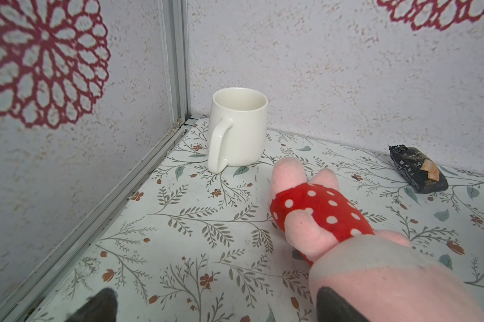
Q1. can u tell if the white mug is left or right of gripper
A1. Right

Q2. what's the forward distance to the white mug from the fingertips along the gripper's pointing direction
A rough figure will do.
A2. About 0.21m

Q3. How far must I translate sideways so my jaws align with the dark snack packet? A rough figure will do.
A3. Right by 0.28m

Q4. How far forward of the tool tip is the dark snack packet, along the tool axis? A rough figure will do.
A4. About 0.21m

